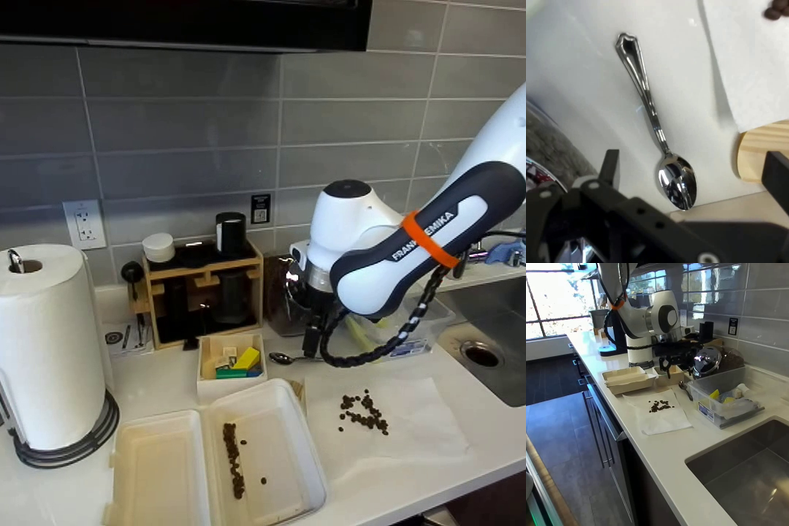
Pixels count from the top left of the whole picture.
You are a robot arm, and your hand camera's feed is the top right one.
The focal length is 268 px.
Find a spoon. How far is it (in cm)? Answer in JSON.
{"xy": [653, 115], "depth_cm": 23.8}
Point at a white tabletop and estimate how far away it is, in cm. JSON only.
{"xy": [685, 91], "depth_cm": 22.8}
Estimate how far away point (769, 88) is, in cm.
21.4
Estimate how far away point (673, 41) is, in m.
0.211
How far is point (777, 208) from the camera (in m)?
0.239
